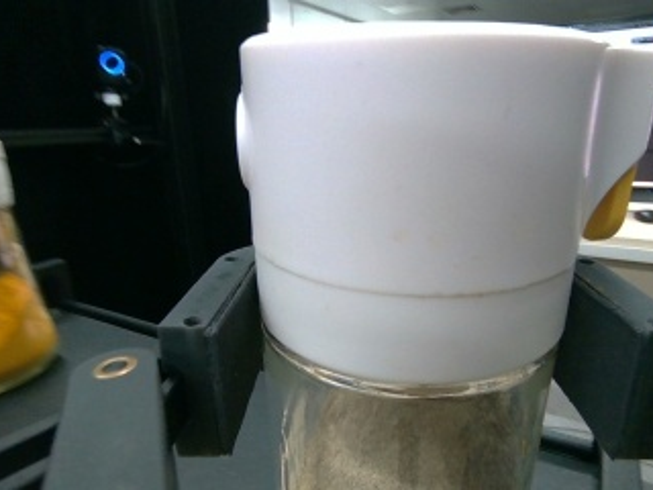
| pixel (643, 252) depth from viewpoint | 109.1 centimetres |
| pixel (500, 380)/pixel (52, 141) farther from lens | pixel (52, 141) |
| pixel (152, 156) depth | 124.2 centimetres |
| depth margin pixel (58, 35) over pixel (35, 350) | 87.3 centimetres |
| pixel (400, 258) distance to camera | 5.8 centimetres |
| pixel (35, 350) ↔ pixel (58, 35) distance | 114.5 centimetres |
